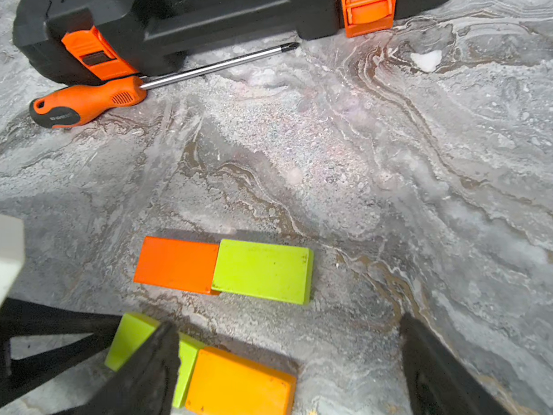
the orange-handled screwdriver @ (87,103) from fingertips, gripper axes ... 0.189 metres left, then 0.011 metres up, then 0.207 metres forward.
